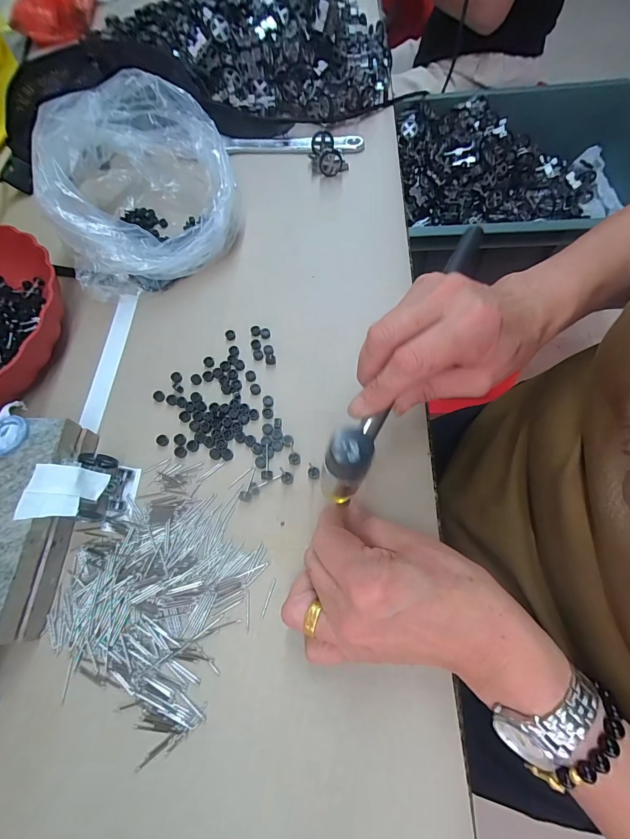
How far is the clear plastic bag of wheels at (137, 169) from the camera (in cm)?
36.8
